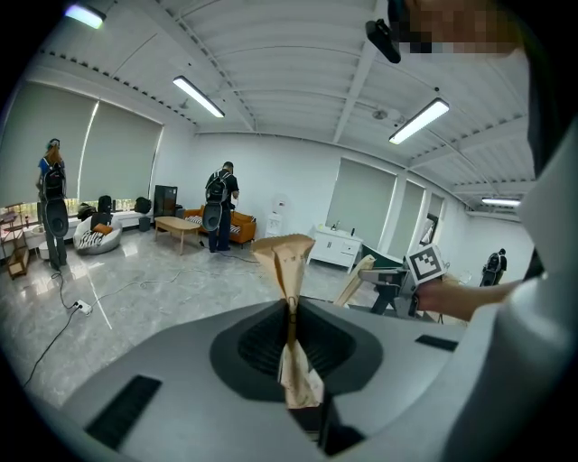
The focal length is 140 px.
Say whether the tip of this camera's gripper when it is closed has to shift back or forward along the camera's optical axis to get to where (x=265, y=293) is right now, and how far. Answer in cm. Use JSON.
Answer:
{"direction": "forward", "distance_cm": 150.6}

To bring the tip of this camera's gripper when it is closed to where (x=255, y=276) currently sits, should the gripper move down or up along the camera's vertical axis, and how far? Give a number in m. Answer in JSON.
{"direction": "down", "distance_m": 0.618}

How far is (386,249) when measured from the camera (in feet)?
9.79

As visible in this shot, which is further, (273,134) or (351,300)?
(273,134)

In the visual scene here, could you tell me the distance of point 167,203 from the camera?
248.2 cm

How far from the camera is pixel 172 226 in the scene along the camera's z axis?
1.85m

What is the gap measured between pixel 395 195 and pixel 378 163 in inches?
33.95

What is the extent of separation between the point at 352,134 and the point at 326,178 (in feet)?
3.60

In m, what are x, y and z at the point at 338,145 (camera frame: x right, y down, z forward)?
(1.076, -1.880, 2.596)

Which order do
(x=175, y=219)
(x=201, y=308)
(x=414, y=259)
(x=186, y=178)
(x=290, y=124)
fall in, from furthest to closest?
(x=186, y=178) → (x=290, y=124) → (x=175, y=219) → (x=201, y=308) → (x=414, y=259)

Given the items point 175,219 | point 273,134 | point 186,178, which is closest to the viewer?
point 175,219

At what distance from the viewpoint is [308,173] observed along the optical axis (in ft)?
9.75

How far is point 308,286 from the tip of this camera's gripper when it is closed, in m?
2.06

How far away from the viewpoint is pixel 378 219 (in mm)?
2984

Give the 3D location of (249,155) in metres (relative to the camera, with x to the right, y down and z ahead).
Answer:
(-0.963, -1.866, 3.025)

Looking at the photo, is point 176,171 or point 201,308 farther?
point 176,171

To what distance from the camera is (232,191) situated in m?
2.16

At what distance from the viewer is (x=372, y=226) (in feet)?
9.95

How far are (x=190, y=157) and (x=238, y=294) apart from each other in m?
4.07

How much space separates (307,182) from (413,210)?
9.372 feet

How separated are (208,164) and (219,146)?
0.58 meters

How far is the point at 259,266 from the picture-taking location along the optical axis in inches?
88.44

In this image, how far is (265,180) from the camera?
3.09m

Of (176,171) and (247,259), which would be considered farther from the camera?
(176,171)

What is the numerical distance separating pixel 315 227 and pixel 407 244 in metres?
2.61

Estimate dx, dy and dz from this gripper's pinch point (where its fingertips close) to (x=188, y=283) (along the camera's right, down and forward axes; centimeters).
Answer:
(-122.2, 58.1, 125.6)

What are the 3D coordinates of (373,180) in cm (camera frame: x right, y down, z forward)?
(201.2, -120.8, 283.7)
